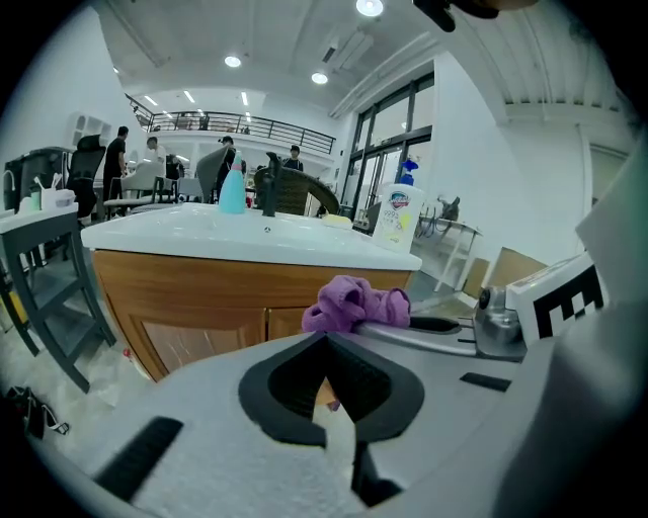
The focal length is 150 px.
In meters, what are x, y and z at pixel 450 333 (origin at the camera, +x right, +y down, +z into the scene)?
(0.093, 0.057, 0.087)

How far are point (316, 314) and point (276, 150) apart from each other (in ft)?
20.303

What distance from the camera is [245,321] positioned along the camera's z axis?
0.678ft

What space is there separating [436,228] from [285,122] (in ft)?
19.588

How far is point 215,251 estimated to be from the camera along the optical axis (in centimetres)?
16.0

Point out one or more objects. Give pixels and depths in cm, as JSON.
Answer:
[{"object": "cloth", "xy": [357, 303], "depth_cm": 12.5}, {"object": "wooden cabinet doors", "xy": [208, 331], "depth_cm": 19.6}]

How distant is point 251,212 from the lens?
0.466 metres

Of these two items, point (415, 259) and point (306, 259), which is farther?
point (415, 259)

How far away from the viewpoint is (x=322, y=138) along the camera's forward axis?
198.69 inches

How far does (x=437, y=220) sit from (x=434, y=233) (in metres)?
0.398

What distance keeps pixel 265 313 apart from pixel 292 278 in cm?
6.9

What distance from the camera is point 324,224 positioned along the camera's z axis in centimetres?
52.4

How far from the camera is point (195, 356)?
203mm

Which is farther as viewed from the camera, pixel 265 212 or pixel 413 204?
pixel 265 212

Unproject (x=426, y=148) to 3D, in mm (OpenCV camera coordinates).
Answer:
(2152, -2280, 2445)

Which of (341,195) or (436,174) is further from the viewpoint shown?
(341,195)

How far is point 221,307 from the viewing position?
0.186 m

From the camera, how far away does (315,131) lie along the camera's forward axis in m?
4.862
